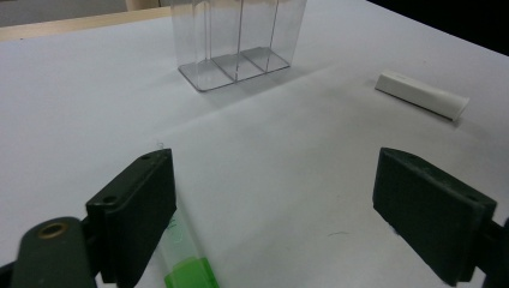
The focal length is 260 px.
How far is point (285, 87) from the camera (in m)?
0.290
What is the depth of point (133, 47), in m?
0.316
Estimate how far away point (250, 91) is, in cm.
27.7
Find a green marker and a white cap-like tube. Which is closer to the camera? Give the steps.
Green marker: at (185, 268), depth: about 13.6 cm
White cap-like tube: at (421, 95), depth: about 28.0 cm
Comparison: 13.6 < 28.0
Closer: green marker
